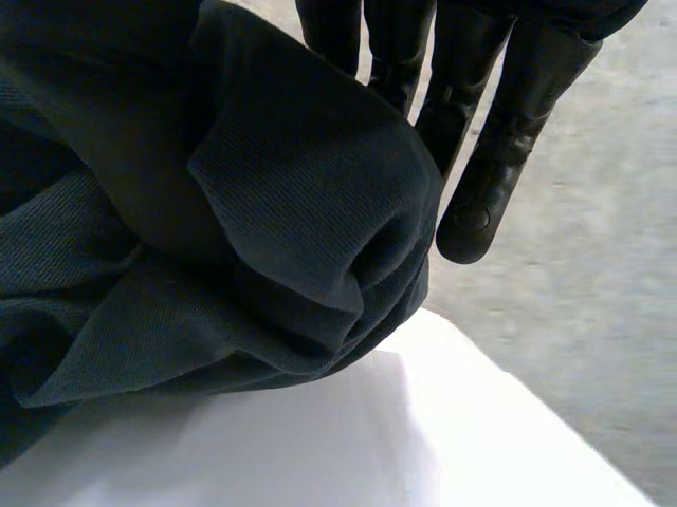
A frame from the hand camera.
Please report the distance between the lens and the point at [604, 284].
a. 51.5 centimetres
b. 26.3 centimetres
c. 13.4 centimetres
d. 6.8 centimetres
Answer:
a.
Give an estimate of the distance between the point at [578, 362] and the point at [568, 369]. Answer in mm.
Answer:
15 millimetres
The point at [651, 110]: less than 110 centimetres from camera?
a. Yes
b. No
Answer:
a.
